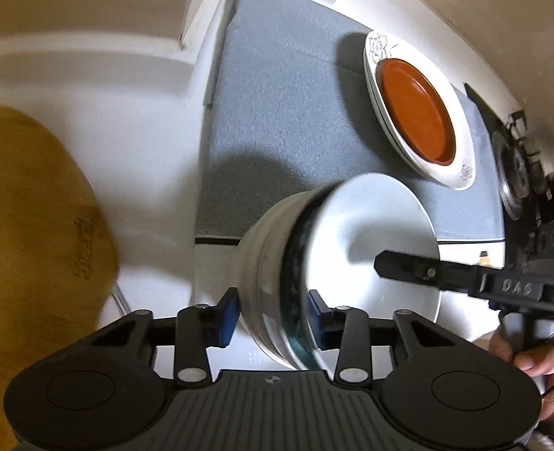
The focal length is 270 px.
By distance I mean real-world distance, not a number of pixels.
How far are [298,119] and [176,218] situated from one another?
0.14 metres

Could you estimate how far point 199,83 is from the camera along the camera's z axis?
0.676 ft

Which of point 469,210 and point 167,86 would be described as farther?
point 469,210

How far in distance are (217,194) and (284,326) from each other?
0.12 m

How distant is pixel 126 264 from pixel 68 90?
15.2 cm

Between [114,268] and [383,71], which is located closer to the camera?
[114,268]

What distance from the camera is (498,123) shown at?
0.51 meters

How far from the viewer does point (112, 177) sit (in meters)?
0.17

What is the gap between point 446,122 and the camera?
32.9 cm

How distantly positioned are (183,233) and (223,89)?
0.410ft

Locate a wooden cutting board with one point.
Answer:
[31, 242]

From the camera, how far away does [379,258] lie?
0.18 meters

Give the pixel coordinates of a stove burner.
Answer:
(515, 180)

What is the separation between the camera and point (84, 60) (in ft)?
0.45

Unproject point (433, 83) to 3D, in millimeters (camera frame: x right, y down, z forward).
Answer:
(236, -214, 327)

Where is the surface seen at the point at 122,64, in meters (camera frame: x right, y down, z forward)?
(-0.110, -0.116, 0.151)

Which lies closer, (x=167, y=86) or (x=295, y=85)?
(x=167, y=86)

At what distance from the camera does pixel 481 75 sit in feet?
1.59

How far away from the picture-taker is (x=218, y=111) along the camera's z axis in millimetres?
210
